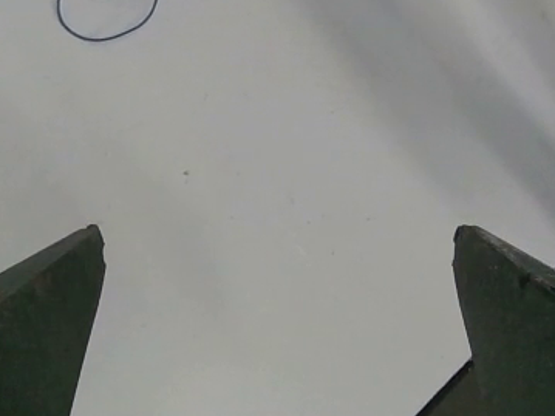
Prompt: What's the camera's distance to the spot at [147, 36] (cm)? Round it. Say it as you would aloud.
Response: forty-five centimetres

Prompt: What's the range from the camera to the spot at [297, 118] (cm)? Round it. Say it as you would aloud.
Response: forty-seven centimetres

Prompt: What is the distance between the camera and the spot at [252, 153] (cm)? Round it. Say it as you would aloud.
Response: forty-six centimetres

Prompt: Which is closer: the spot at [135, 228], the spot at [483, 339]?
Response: the spot at [483, 339]

